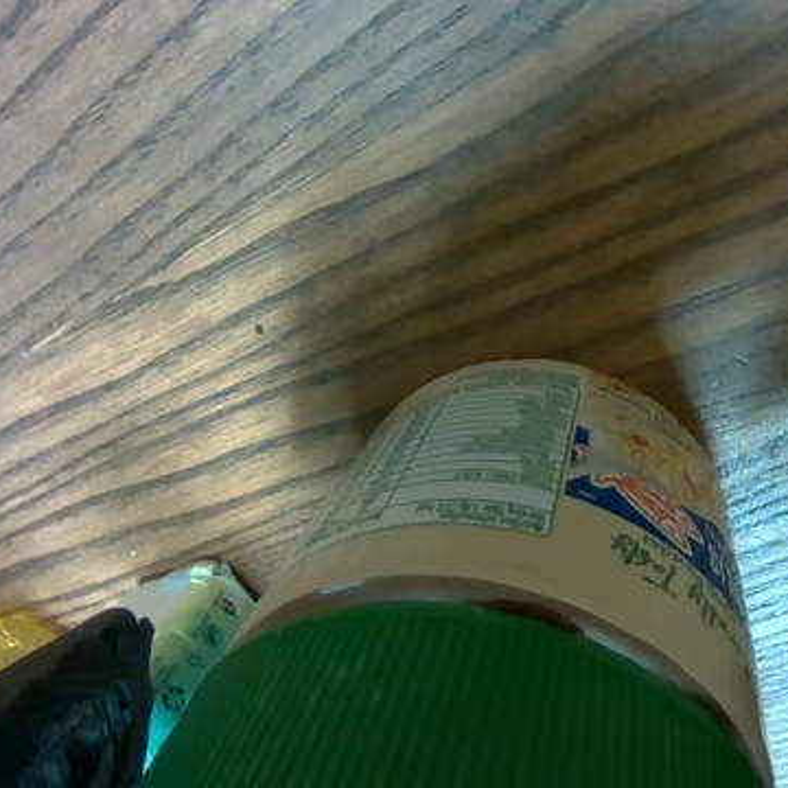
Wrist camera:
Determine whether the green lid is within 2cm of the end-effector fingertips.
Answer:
no
